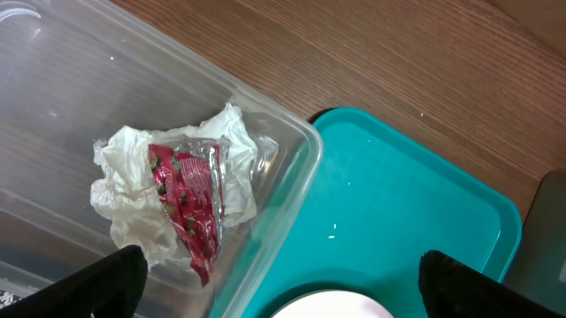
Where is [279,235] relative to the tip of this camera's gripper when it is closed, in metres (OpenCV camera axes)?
(-0.002, 0.021, 0.114)

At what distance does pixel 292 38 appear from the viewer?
30.9 cm

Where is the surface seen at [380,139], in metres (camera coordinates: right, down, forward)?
(0.110, -0.024, 0.328)

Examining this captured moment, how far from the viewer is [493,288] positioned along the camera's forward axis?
0.07m

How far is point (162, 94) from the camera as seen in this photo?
0.28 meters

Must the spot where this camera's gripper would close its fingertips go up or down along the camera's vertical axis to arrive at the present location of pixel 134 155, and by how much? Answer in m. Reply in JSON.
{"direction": "up", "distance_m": 0.038}

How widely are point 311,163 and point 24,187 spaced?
0.27 metres

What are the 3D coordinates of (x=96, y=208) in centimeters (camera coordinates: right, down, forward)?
(-15.6, 4.1, 23.8)

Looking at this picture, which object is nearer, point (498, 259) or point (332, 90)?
point (332, 90)

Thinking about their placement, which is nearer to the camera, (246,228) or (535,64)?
(246,228)

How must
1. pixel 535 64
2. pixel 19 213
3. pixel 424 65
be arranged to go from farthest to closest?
pixel 535 64, pixel 424 65, pixel 19 213

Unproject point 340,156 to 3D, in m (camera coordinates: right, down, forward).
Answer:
(0.063, -0.004, 0.320)

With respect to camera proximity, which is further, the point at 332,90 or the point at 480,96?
the point at 480,96

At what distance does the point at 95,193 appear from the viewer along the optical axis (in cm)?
23.2

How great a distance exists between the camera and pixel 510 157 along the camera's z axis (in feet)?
1.21

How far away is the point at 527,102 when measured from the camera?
0.37m

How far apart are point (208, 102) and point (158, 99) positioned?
48mm

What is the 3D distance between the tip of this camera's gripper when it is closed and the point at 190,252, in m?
0.19

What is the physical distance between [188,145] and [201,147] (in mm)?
11

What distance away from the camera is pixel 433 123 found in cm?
34.4

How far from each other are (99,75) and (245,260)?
23.1 cm

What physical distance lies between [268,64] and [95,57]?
167 millimetres

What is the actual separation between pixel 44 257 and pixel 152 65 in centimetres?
21.1

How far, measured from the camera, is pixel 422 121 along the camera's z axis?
0.34 metres

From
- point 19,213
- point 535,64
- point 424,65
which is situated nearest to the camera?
point 19,213

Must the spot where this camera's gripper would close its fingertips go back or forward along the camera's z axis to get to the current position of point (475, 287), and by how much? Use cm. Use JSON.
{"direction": "back", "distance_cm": 2.6}

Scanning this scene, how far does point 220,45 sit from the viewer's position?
29.6 cm
